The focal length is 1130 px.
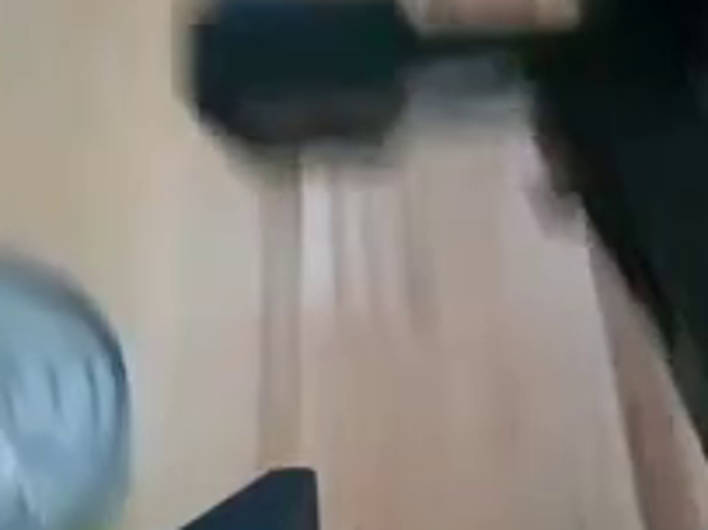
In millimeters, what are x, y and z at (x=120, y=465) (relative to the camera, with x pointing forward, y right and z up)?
(250, -50, -44)

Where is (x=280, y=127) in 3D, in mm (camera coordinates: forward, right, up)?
(166, -10, 20)

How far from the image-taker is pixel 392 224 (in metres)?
0.345

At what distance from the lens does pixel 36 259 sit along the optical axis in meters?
0.320

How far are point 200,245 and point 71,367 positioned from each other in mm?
80

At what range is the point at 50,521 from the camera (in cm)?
23.3

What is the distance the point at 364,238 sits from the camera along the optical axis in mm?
339

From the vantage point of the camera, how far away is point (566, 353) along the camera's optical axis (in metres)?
0.317

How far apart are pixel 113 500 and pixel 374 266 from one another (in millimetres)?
110

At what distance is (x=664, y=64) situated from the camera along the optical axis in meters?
0.167

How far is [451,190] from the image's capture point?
1.174 feet

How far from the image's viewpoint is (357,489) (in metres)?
0.280

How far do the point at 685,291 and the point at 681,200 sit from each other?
1.4 centimetres

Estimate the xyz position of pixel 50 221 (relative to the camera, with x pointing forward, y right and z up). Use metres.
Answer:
(0.331, -0.084, 0.012)

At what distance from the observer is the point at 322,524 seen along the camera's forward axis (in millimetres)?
273
